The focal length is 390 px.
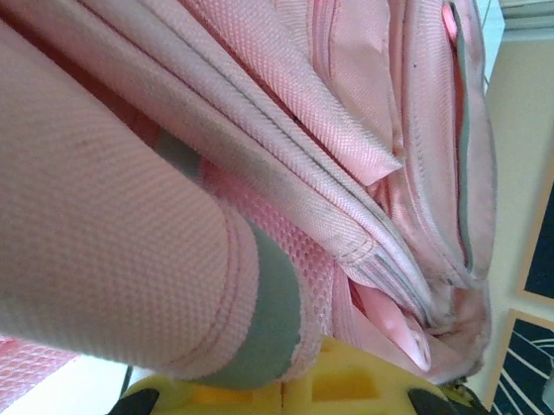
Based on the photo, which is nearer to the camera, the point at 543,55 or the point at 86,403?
the point at 86,403

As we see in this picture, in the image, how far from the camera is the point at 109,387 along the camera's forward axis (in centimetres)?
20.7

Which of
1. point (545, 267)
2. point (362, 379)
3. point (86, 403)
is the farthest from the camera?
point (545, 267)

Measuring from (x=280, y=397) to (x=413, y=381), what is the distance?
2.3 cm

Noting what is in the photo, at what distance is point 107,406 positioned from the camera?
0.21 m

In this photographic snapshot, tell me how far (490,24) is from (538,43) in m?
0.14

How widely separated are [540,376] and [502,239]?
0.19 metres

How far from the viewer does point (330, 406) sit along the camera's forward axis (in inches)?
2.37

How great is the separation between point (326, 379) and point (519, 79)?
702 millimetres

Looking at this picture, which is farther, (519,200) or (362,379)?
(519,200)

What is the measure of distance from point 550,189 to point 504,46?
247mm

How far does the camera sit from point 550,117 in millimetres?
588

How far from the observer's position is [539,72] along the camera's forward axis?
1.982 feet

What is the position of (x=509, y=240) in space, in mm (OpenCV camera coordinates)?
(350, 49, 591)

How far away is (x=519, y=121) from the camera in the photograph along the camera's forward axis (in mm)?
608

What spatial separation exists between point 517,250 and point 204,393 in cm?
64.0

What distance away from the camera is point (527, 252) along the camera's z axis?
1.893ft

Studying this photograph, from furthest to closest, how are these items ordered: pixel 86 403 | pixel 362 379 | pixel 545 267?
1. pixel 545 267
2. pixel 86 403
3. pixel 362 379

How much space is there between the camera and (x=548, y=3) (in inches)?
22.94

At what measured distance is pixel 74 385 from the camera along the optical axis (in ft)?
0.63

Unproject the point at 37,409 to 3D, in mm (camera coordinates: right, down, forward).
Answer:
(-112, 94, 180)

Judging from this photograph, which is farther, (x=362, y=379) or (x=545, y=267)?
(x=545, y=267)

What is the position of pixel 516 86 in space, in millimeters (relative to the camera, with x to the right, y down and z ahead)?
(378, -191, 618)
